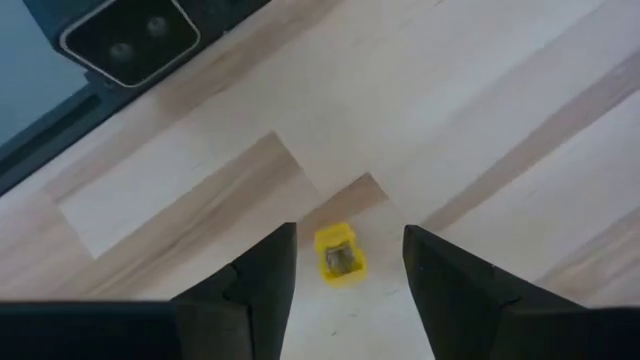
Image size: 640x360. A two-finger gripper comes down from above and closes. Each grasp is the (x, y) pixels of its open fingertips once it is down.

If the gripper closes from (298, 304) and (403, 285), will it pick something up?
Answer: No

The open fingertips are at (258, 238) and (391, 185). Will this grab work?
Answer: No

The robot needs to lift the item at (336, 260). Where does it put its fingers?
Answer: [[295, 269], [384, 243]]

